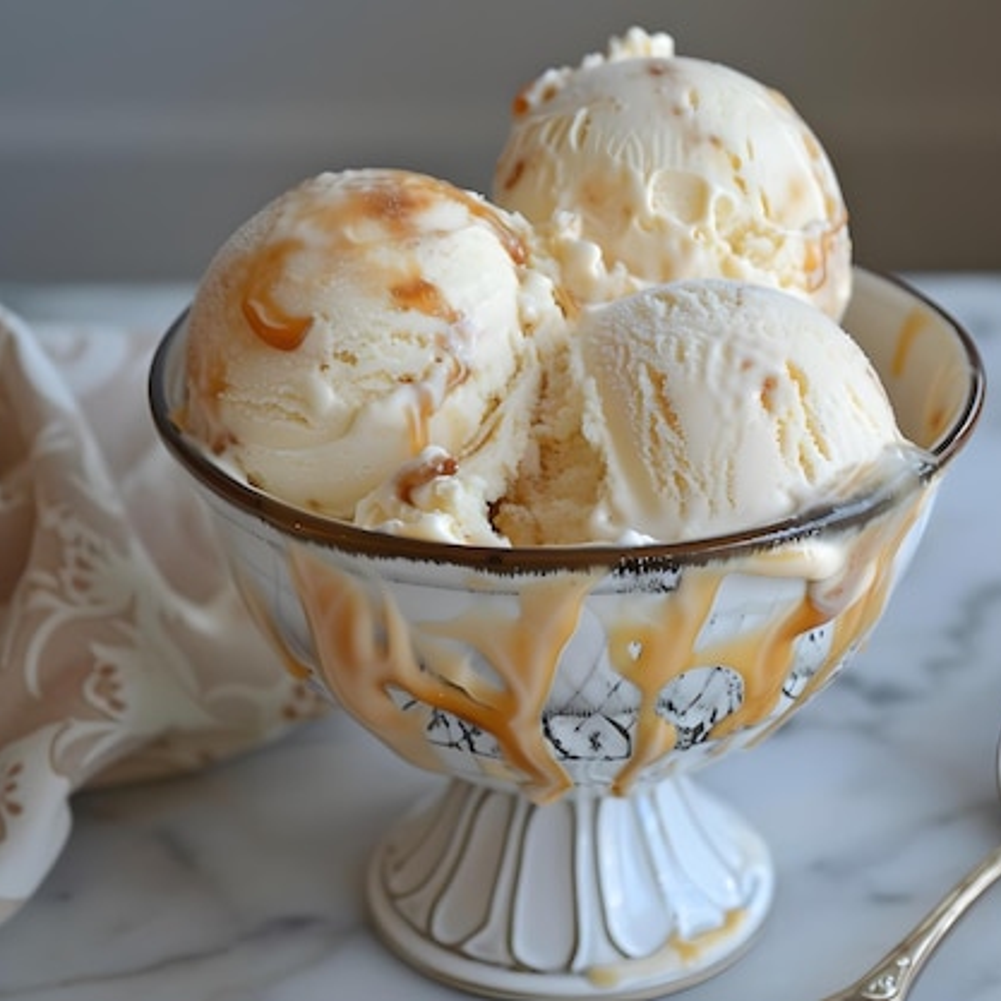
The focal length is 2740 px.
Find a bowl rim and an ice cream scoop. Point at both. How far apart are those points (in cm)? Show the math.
Bowl rim: pixel (567, 555), depth ≈ 38.1 cm
Ice cream scoop: pixel (716, 414), depth ≈ 40.5 cm
Difference in the image plane ≈ 3.0 cm
Depth difference = 40.5 − 38.1 = 2.4 cm
Straight-line distance = √(difference in the image plane² + depth difference²) = √(3.0² + 2.4²) = 3.8 cm
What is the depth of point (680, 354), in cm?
41.0
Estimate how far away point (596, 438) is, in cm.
41.2
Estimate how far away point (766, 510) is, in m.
0.399
